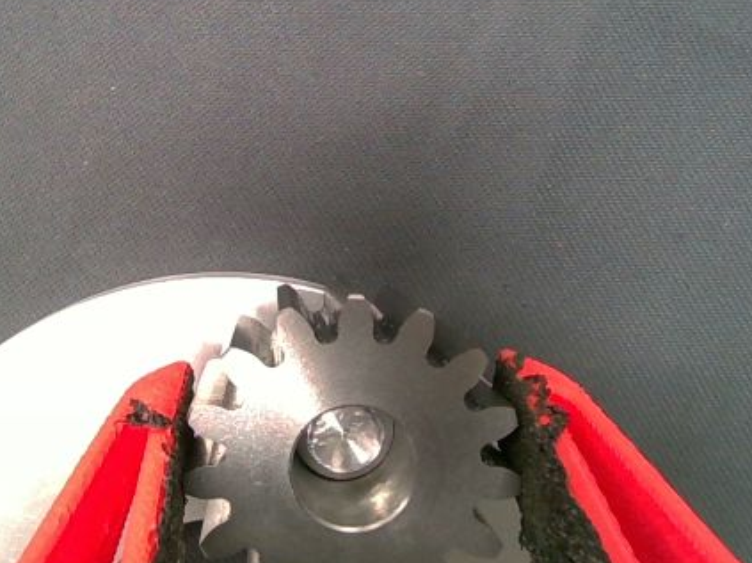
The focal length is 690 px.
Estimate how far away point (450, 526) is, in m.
0.080
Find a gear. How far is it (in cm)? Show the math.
Position in the image: (379, 530)
Endpoints: (201, 447), (516, 486)
Size in pixels = sqrt((516 - 201)^2 + (486 - 447)^2) = 317 px
True size ≈ 3.8 cm
Depth = focal length * true size / size in pixels = 690 * 3.8 / 317 = 8.3 cm
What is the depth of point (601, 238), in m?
0.127
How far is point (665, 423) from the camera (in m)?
0.127
